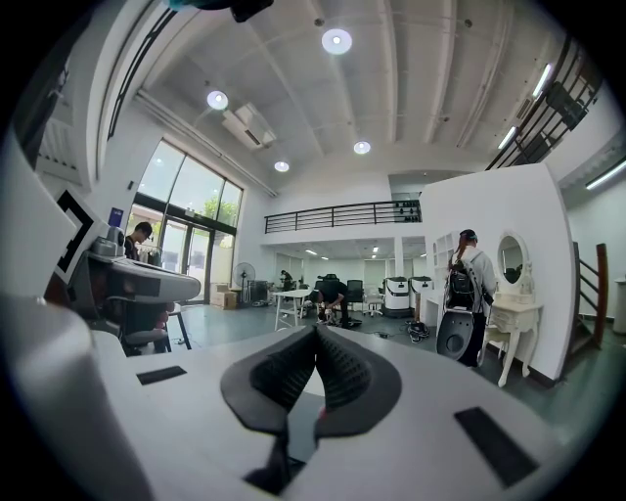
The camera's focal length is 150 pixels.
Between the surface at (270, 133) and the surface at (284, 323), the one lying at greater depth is the surface at (270, 133).
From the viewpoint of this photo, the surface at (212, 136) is 3.28 m away.
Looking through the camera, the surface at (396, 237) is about 4.37 m away.
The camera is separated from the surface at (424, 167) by 4.46 m.
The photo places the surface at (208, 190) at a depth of 3.98 m.
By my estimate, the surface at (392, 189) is 5.99 m from the camera.
